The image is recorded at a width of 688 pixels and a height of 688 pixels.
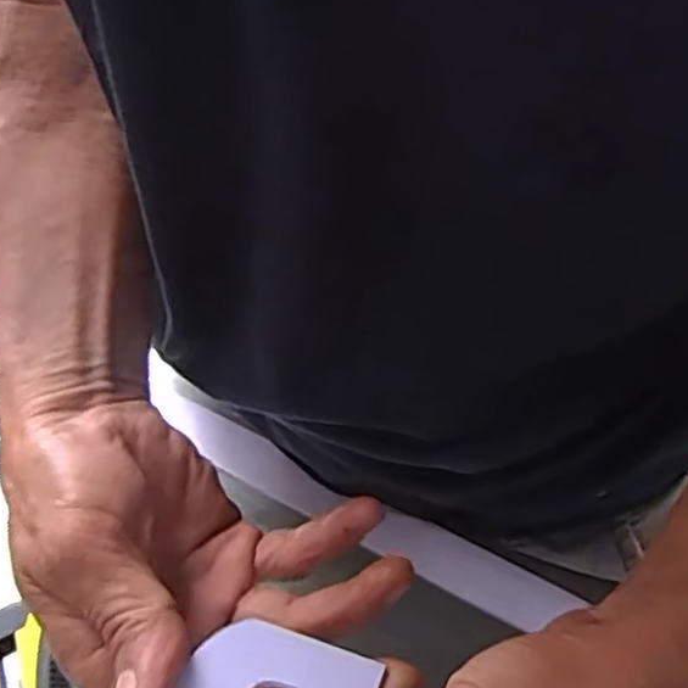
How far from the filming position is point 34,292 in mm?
315

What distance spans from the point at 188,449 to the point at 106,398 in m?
0.034

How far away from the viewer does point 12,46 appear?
335 mm

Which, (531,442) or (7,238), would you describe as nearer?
(531,442)

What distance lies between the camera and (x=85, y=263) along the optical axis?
0.321 metres

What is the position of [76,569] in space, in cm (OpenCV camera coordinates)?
(-8.0, 6.9, 24.8)

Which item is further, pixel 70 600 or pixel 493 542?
pixel 493 542

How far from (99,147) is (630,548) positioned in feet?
0.979

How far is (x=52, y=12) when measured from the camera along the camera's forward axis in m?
0.338

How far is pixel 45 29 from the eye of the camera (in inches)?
13.27

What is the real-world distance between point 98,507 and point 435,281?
12.8cm

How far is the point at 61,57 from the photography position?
33.8cm

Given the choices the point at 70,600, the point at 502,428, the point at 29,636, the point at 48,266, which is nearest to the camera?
the point at 70,600

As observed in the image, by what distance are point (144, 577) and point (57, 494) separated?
38 mm

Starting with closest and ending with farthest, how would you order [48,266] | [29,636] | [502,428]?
[502,428]
[48,266]
[29,636]

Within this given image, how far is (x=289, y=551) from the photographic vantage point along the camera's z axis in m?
0.289

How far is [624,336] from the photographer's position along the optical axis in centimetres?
25.8

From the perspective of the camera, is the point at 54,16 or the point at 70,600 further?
the point at 54,16

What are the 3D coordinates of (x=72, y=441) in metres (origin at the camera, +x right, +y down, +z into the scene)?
(-0.089, 0.033, 0.275)

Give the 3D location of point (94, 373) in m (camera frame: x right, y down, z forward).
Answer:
(-0.091, 0.012, 0.308)

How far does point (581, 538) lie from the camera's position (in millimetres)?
384

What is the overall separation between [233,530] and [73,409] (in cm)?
7.1
